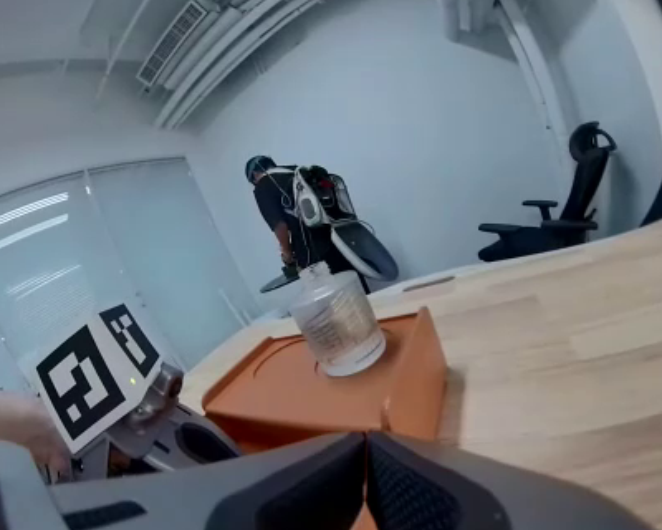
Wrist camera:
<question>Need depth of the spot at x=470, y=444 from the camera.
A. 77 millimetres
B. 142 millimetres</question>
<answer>B</answer>
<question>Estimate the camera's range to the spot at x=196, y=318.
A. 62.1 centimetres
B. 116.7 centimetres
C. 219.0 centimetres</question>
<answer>C</answer>
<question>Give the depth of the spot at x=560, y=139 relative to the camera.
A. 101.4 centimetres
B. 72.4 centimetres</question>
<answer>A</answer>
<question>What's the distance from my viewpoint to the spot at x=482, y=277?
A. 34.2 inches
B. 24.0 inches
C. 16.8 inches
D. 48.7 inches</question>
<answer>C</answer>
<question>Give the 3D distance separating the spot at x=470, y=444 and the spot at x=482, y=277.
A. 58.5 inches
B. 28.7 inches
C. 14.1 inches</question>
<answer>C</answer>
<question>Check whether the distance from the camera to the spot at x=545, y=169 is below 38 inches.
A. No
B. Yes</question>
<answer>A</answer>
